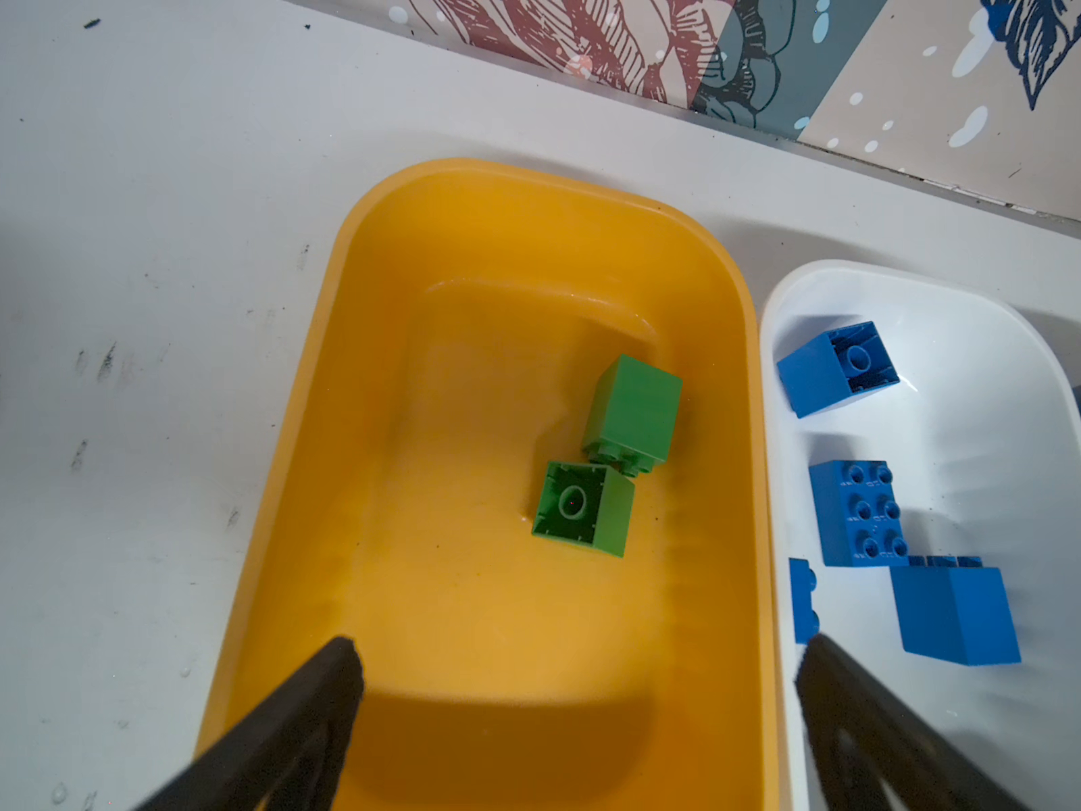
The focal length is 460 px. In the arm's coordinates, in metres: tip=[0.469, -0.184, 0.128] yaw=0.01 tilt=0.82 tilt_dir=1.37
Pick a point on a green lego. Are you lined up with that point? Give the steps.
Green lego: at (586, 505)
Going straight down, the gripper lands at: (515, 609)
Gap right in the image ≈ 0.025 m
Gap up in the image ≈ 0.039 m
Image right, in the arm's axes = (cos(yaw), sin(yaw)) = (cos(0.01), sin(0.01)) = (1.000, 0.010)
Image up, in the arm's axes = (-sin(yaw), cos(yaw)) = (-0.010, 1.000)
Move = gap right · image right + gap up · image up = 0.025 · (1.000, 0.010) + 0.039 · (-0.010, 1.000) = (0.025, 0.039) m
Goal = tip + move = (0.469, -0.184) + (0.025, 0.039) = (0.494, -0.145) m
Distance to move = √(0.025² + 0.039²) = 0.046 m
Lined up (within 0.02 m)? 0.046 ≥ 0.02, so no
